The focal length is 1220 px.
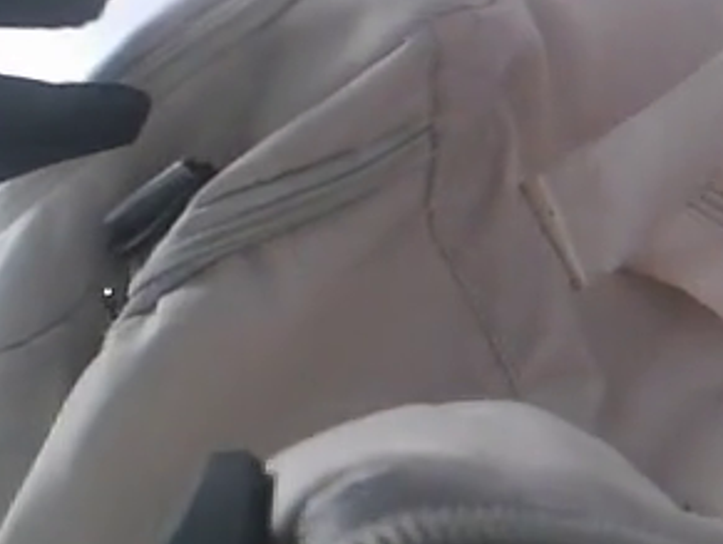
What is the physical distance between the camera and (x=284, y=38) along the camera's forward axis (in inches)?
14.68

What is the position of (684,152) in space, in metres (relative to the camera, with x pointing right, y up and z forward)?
(0.095, 0.036, 0.371)

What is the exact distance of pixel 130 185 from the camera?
0.380 meters

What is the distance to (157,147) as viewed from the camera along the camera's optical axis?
1.242ft

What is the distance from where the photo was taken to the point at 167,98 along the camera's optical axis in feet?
1.225

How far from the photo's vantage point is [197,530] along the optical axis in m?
0.100

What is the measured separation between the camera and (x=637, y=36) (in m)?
0.399

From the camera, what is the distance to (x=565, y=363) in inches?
14.93

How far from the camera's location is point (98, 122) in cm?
35.0

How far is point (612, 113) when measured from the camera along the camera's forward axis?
0.392m

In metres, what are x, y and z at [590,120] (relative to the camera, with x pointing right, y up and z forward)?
(0.071, 0.048, 0.388)
